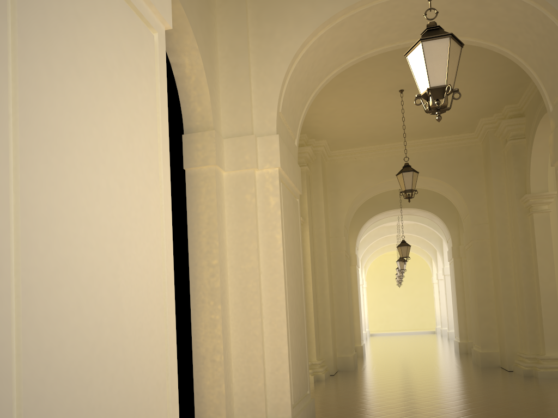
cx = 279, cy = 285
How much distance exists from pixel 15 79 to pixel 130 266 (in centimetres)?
99

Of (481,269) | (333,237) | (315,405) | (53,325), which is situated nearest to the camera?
(53,325)

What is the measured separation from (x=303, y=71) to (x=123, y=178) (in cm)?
492

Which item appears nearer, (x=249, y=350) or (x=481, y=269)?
(x=249, y=350)

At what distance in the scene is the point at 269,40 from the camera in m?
6.20

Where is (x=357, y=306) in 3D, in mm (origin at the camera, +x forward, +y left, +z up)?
(18593, -3047, -823)

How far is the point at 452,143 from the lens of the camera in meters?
13.7

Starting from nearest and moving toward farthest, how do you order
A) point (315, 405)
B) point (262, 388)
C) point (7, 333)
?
point (7, 333), point (262, 388), point (315, 405)

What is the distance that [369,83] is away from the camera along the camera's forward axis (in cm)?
1024

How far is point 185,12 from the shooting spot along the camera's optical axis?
5.25m

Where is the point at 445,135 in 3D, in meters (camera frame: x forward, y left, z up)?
(13.59, -4.74, 4.26)

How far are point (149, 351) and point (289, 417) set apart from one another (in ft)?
11.8

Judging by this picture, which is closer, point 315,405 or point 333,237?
point 315,405

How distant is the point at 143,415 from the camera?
2.50 metres

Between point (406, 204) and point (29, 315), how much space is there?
1789 centimetres

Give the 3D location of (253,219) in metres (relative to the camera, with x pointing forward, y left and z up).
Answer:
(6.01, 0.32, 0.83)

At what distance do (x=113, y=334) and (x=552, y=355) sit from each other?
11.3 m

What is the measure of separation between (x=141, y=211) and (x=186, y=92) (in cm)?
382

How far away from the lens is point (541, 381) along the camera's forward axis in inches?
405

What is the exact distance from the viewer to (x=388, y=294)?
40.0 meters

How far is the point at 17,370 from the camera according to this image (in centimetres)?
172

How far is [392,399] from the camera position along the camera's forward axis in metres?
9.15

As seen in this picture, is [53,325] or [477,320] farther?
[477,320]
